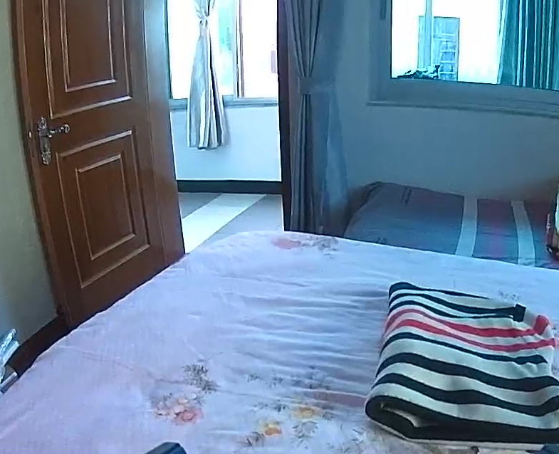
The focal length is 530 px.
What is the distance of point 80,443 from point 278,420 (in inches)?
8.33

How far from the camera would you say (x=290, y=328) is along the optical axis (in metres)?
0.713

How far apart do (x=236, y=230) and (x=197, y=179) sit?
102.0cm

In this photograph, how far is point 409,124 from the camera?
7.329ft

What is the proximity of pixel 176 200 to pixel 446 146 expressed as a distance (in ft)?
4.951

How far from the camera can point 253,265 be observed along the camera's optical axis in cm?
92.2

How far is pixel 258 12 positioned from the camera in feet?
13.113

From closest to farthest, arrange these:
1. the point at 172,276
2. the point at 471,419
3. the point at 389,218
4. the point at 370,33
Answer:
the point at 471,419 < the point at 172,276 < the point at 389,218 < the point at 370,33

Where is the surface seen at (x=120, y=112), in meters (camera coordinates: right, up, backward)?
(-0.789, 0.580, -2.513)

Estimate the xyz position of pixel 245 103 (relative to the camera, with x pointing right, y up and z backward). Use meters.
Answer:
(-0.285, 0.974, -4.111)

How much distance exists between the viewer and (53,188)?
221.9cm

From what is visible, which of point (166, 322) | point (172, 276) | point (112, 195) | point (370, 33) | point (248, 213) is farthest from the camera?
point (248, 213)

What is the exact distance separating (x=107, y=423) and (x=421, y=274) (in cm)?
56.5

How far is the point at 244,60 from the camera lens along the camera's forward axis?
4157 millimetres

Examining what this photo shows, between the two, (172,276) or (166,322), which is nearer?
(166,322)

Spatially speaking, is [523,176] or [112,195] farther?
[112,195]

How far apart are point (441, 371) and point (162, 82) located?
2.588 meters

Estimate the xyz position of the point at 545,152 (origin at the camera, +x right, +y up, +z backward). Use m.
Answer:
(1.097, 0.351, -2.034)

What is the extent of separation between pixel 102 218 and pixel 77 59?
0.769 metres

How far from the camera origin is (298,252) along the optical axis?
3.180ft

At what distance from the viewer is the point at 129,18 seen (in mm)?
2463

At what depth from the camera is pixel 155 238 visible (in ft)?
9.280
